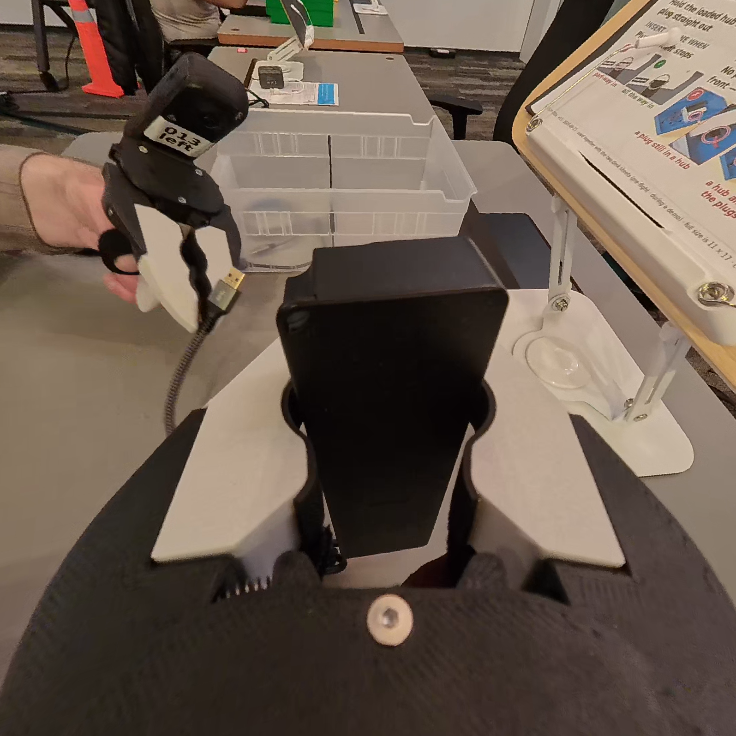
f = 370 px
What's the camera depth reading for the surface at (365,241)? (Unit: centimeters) Somewhere near 40.3 cm.
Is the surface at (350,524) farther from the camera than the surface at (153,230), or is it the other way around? That would be the surface at (153,230).
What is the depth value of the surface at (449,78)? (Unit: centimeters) About 363.6 cm.
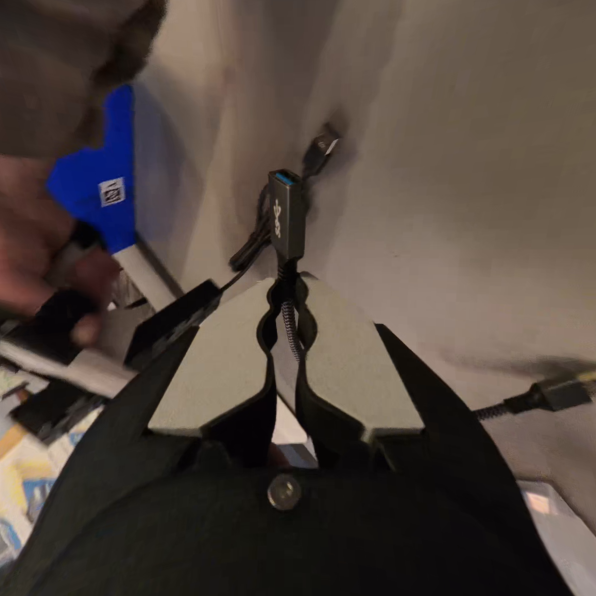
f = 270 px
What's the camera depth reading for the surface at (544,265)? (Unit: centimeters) Somewhere near 14.3 cm.
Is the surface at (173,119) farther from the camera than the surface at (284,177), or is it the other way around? That would be the surface at (173,119).
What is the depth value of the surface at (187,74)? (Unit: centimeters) About 22.7 cm.
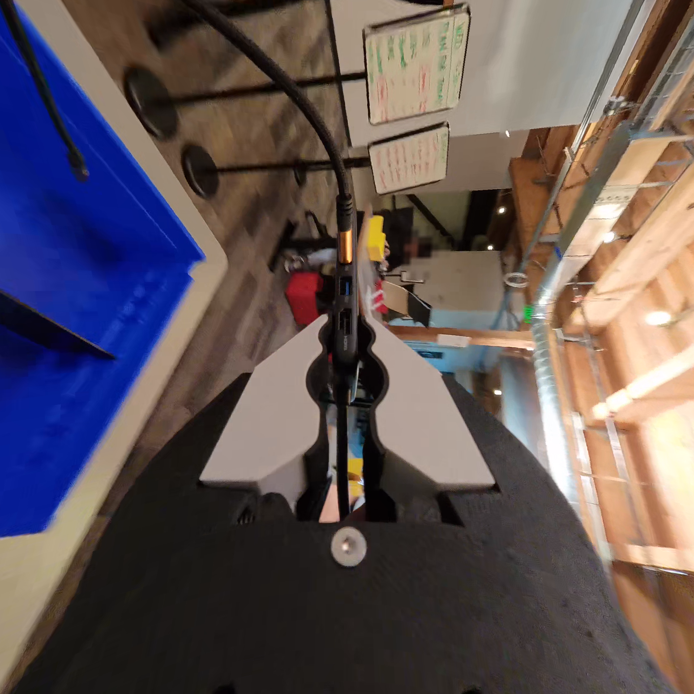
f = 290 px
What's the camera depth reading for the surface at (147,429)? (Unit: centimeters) Somewhere near 130.9 cm.
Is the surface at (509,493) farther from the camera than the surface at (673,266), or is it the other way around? That would be the surface at (673,266).
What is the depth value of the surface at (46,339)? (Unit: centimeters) About 25.7 cm.
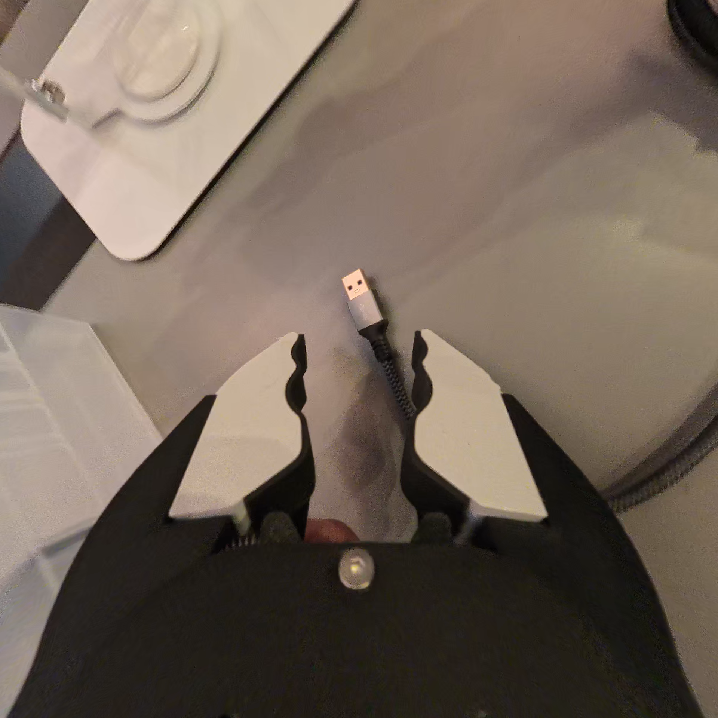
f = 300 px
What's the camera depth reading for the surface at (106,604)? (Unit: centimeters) Somewhere near 4.8 cm.
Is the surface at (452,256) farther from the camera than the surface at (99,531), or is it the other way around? That would be the surface at (452,256).
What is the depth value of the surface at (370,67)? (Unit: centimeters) About 16.3 cm.
